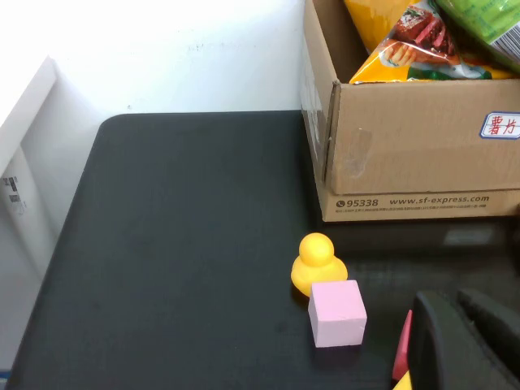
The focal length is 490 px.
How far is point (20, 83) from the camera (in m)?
0.530
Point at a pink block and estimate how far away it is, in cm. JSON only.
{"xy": [336, 308], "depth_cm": 36.0}
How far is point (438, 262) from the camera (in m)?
0.439
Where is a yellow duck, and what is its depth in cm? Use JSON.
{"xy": [317, 264], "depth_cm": 40.0}
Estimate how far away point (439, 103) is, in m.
0.389
